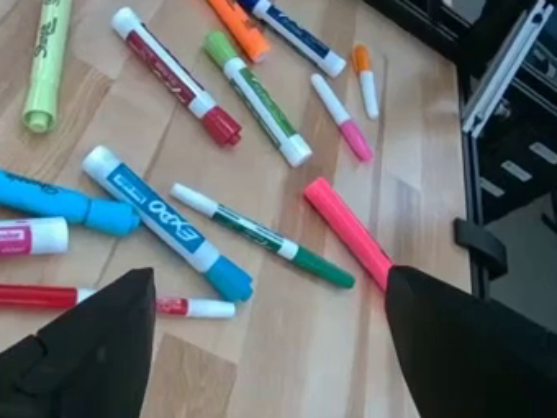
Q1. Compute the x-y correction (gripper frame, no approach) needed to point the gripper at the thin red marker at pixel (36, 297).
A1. 4.0 inches to the left, 2.9 inches down

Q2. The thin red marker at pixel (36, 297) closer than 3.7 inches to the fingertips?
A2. No

